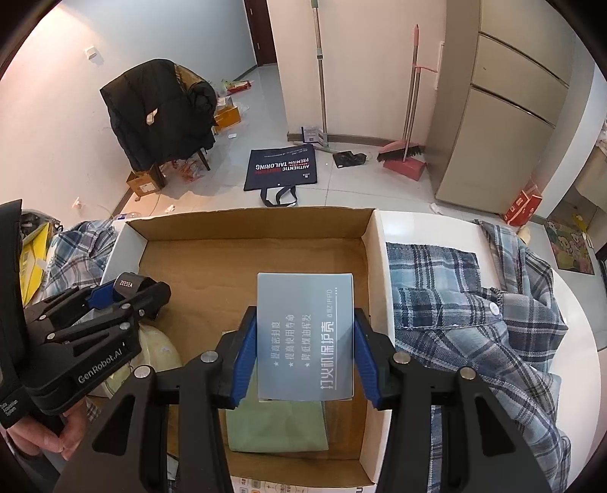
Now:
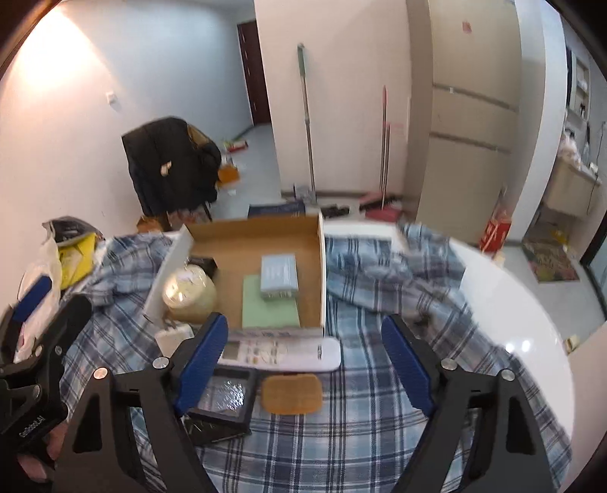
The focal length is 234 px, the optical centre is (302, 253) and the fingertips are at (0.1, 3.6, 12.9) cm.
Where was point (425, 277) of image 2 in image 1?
[526, 347]
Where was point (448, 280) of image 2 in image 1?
[548, 353]
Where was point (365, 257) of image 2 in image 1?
[447, 300]
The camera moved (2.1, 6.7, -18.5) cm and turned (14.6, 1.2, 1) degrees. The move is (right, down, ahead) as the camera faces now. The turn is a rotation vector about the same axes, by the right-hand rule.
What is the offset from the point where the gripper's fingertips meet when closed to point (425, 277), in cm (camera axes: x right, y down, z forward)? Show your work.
Same point in image 1: (526, 347)
Lens distortion: too large to triangulate
Depth by eye ≈ 28.1 cm
Right of the camera ≈ 16.5 cm
Down from the camera ≈ 3.2 cm
From the fingertips = (right, down, depth) - fingertips = (16.5, 3.2, 28.1) - (0.1, 3.6, 12.9) = (16.4, -0.4, 15.2) cm
Between the fingers? no
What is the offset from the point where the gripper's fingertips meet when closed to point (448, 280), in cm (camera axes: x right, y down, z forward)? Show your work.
Same point in image 1: (548, 353)
Lens distortion: too large to triangulate
Depth by eye ≈ 26.6 cm
Right of the camera ≈ 19.3 cm
Down from the camera ≈ 3.7 cm
From the fingertips = (right, down, depth) - fingertips = (19.3, 3.7, 26.6) - (0.1, 3.6, 12.9) = (19.2, 0.1, 13.7) cm
Between the fingers? no
